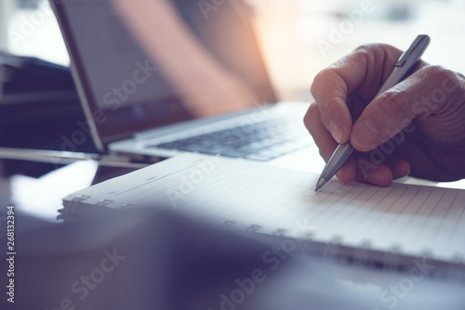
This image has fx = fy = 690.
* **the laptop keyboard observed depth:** 999 millimeters
